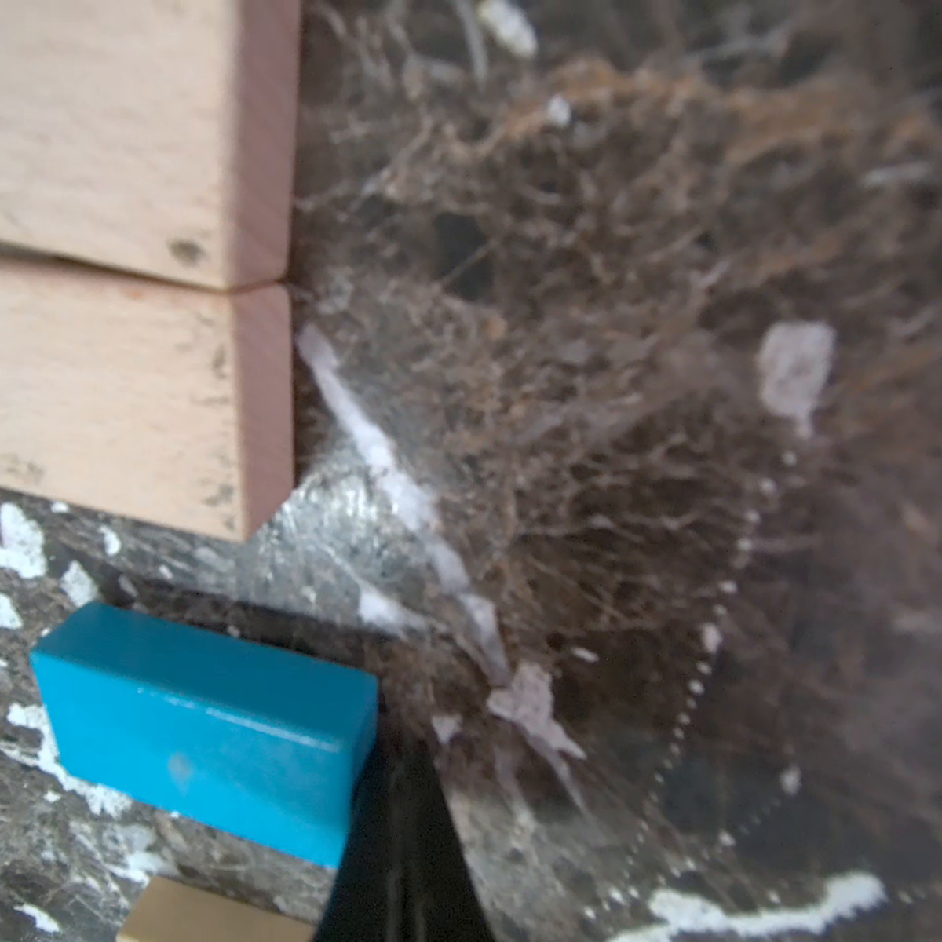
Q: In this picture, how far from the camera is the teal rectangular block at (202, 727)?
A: Around 3.3 inches.
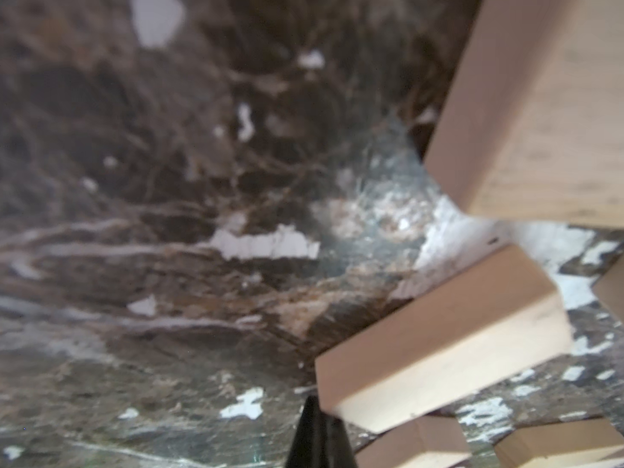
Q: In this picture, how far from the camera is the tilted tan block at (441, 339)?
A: Around 2.6 inches.
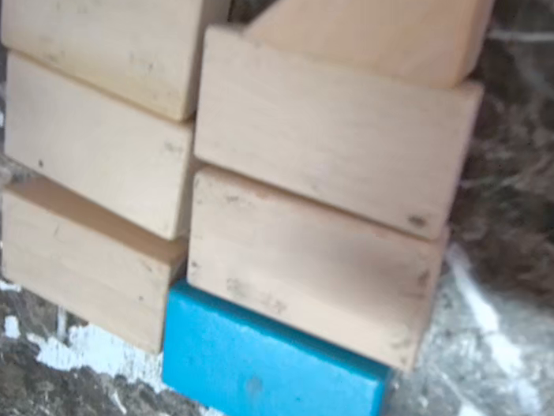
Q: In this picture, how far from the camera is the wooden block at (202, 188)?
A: Around 5.1 inches.
